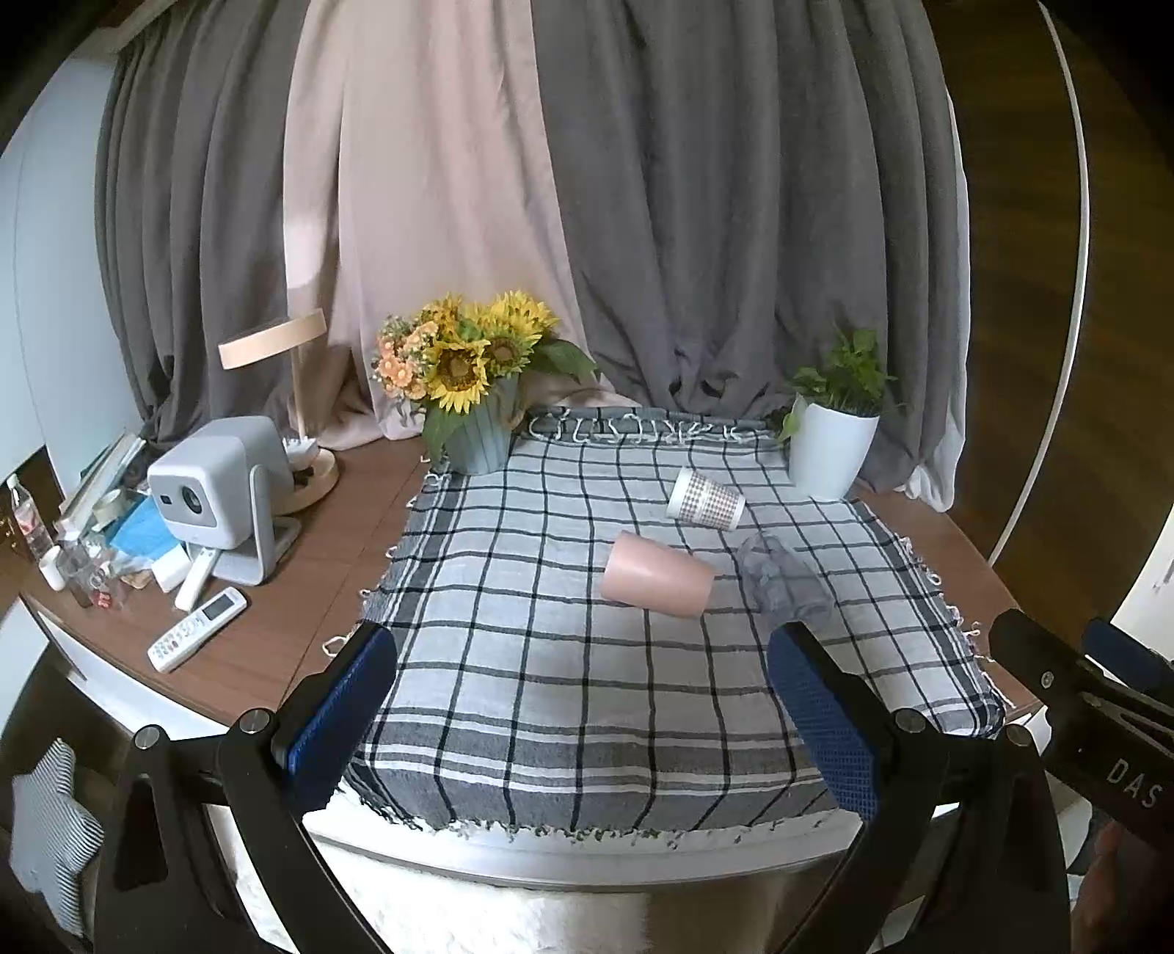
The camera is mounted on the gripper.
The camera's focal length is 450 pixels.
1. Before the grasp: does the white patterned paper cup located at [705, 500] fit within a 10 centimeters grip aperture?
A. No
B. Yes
B
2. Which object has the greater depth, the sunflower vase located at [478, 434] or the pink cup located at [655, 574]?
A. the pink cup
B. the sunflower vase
B
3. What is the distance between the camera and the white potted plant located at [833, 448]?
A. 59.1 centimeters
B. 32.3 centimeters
A
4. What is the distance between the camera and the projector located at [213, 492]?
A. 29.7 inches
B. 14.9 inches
B
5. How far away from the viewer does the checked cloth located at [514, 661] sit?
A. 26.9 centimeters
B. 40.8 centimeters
B
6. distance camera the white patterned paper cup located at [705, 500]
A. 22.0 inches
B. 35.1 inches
A
